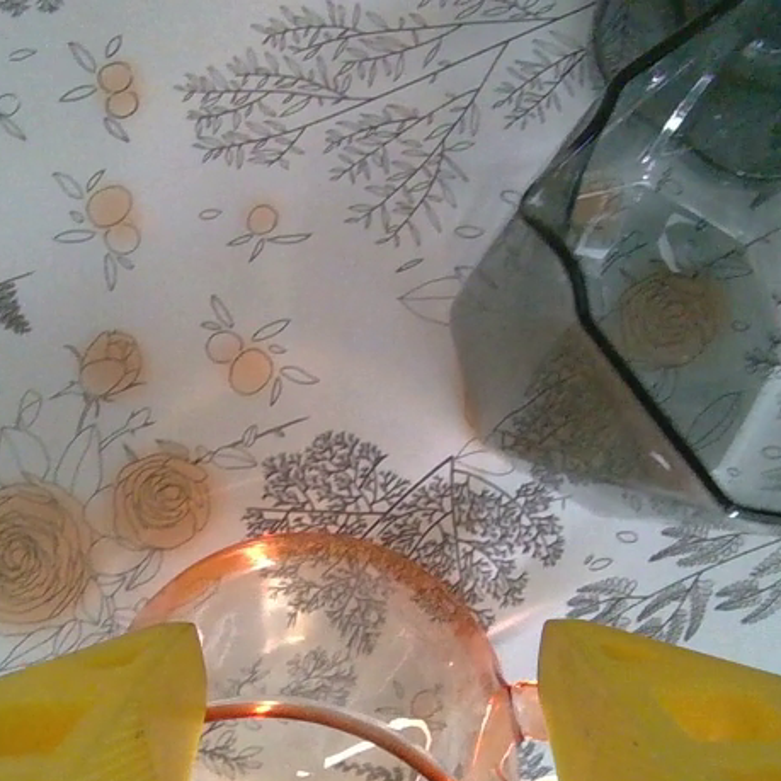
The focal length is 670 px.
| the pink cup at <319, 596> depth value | 17.9 centimeters |
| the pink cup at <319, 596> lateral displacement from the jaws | left: 1.3 centimeters |
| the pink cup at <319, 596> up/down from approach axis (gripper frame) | down: 5.2 centimeters |
